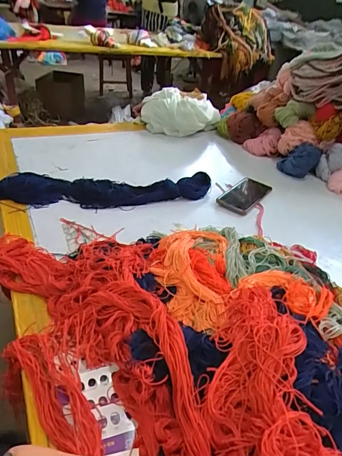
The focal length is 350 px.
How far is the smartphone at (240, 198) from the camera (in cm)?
81.1
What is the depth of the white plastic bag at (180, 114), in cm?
110.4
